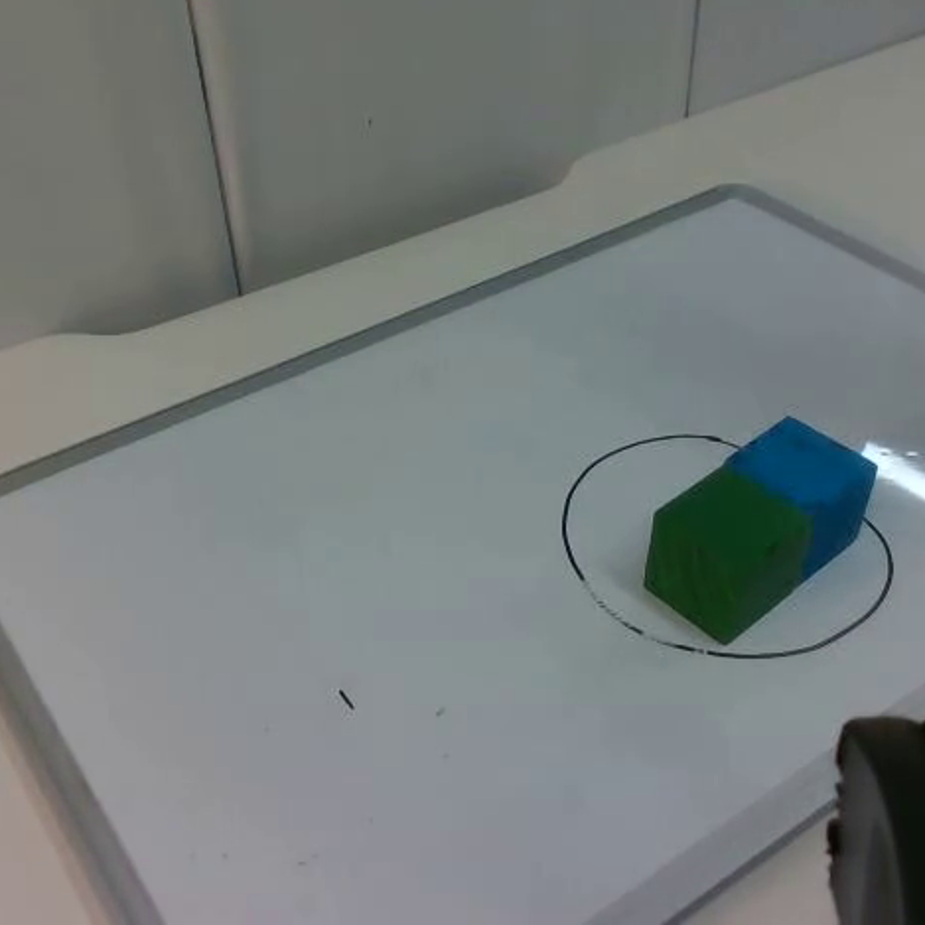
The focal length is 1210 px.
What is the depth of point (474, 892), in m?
0.440
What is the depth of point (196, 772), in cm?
48.4
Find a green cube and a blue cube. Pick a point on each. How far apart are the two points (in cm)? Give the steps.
Green cube: pixel (716, 549), depth ≈ 50.2 cm
Blue cube: pixel (811, 482), depth ≈ 52.7 cm
Offset in the image plane ≈ 5.4 cm
Depth offset = 52.7 − 50.2 = 2.5 cm
Distance = √(offset in the image plane² + depth offset²) = √(5.4² + 2.5²) = 6.0 cm
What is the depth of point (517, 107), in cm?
85.2
